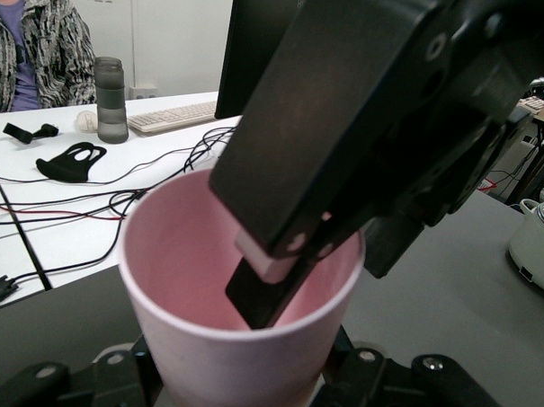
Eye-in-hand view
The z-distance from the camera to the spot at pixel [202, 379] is 3.5 inches.
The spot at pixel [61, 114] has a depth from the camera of 40.2 inches.
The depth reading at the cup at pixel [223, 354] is 3.1 inches.
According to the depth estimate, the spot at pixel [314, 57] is 3.1 inches from the camera.
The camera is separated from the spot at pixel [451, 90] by 3.7 inches.
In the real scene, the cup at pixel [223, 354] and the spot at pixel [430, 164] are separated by 3.2 inches, point to point.
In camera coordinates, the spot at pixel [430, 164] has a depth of 4.2 inches.
